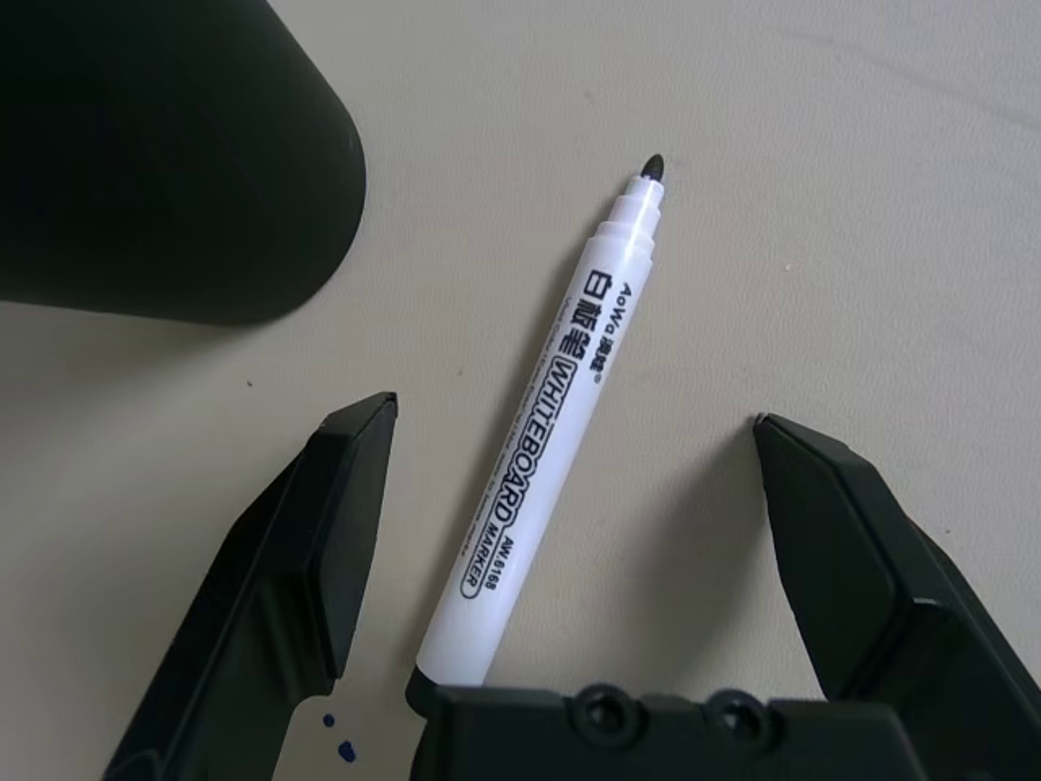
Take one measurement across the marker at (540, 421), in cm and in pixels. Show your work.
Real span ≈ 1.4 cm
Edges: (517, 412), (582, 438)
Apparent span = √((582 − 517)² + (438 − 412)²) = 70 px
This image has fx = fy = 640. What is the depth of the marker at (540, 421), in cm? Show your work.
Distance from the camera = focal length × real span ÷ apparent span = 640 × 1.4 ÷ 70 = 12.8 cm
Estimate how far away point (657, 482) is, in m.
0.13
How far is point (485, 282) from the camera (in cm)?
13.5
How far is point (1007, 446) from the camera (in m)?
0.12
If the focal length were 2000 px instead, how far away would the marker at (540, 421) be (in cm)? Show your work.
Distance from the camera = focal length × real span ÷ apparent span = 2000 × 1.4 ÷ 70 = 40.0 cm
